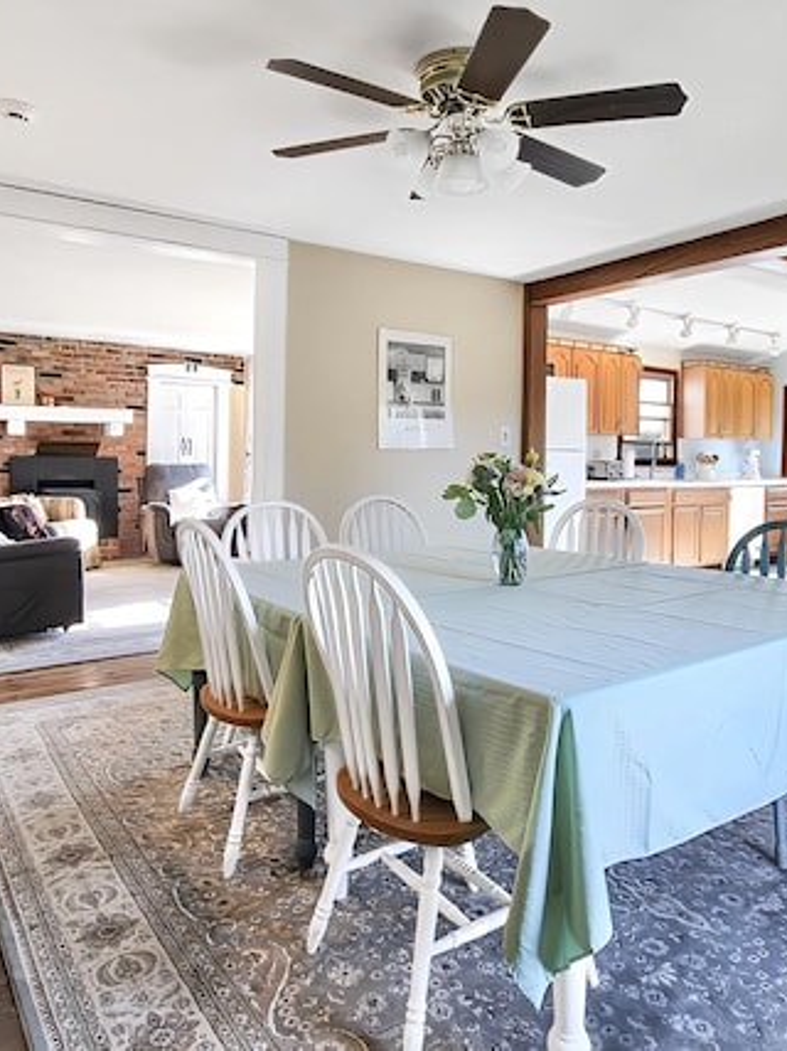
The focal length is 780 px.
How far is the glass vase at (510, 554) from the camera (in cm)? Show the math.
Edge pixels: (510, 530), (510, 586)
Real span ≈ 16.9 cm
Span in the image = 586 - 530 = 56 px
Depth = focal length · real span / span in the image = 780 · 16.9 / 56 = 235.4 cm
